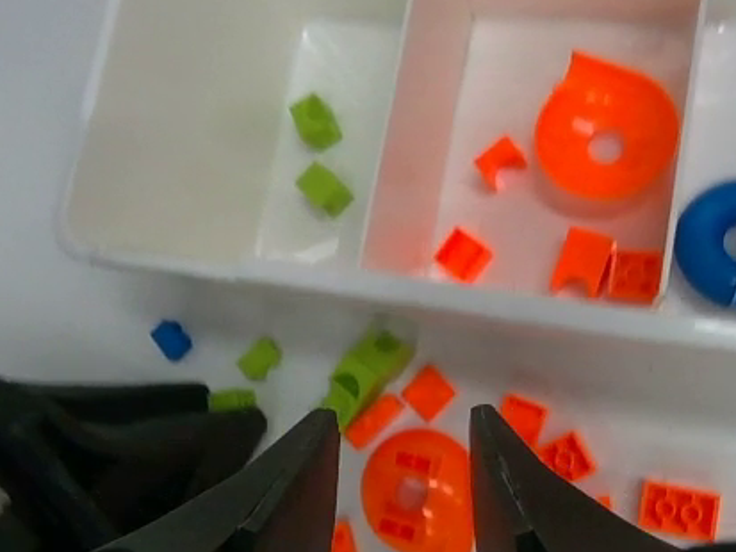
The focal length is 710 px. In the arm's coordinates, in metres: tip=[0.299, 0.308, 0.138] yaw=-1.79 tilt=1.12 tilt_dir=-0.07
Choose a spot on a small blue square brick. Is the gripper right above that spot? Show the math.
Small blue square brick: at (168, 335)
Where the gripper would land: (505, 449)
Offset right in the image ≈ -0.140 m
Offset up in the image ≈ 0.050 m
Image right, in the arm's axes = (cos(yaw), sin(yaw)) = (cos(-1.79), sin(-1.79)) = (-0.217, -0.976)
Image up, in the arm's axes = (-sin(yaw), cos(yaw)) = (0.976, -0.217)
Move = offset right × image right + offset up × image up = -0.140 × (-0.217, -0.976) + 0.050 × (0.976, -0.217) = (0.079, 0.126) m
Target = tip + move = (0.299, 0.308) + (0.079, 0.126) = (0.378, 0.434) m
Length of the move = √(0.079² + 0.126²) = 0.149 m
Lined up (within 0.02 m)? 0.149 ≥ 0.02, so no
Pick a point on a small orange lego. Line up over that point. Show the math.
Small orange lego: at (670, 508)
Where the gripper would land: (505, 449)
Offset right in the image ≈ 0.055 m
Offset up in the image ≈ -0.021 m
Image right, in the arm's axes = (cos(yaw), sin(yaw)) = (cos(-1.79), sin(-1.79)) = (-0.217, -0.976)
Image up, in the arm's axes = (-sin(yaw), cos(yaw)) = (0.976, -0.217)
Move = offset right × image right + offset up × image up = 0.055 × (-0.217, -0.976) + (-0.021) × (0.976, -0.217) = (-0.032, -0.049) m
Target = tip + move = (0.299, 0.308) + (-0.032, -0.049) = (0.267, 0.259) m
Length of the move = √((-0.032)² + (-0.049)²) = 0.059 m
Lined up already (within 0.02 m)? 0.059 ≥ 0.02, so no
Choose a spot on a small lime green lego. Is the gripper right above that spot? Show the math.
Small lime green lego: at (314, 121)
Where the gripper would land: (505, 449)
Offset right in the image ≈ -0.069 m
Offset up in the image ≈ 0.130 m
Image right, in the arm's axes = (cos(yaw), sin(yaw)) = (cos(-1.79), sin(-1.79)) = (-0.217, -0.976)
Image up, in the arm's axes = (-sin(yaw), cos(yaw)) = (0.976, -0.217)
Move = offset right × image right + offset up × image up = -0.069 × (-0.217, -0.976) + 0.130 × (0.976, -0.217) = (0.142, 0.039) m
Target = tip + move = (0.299, 0.308) + (0.142, 0.039) = (0.441, 0.347) m
Length of the move = √(0.142² + 0.039²) = 0.147 m
Lined up (within 0.02 m)? 0.147 ≥ 0.02, so no
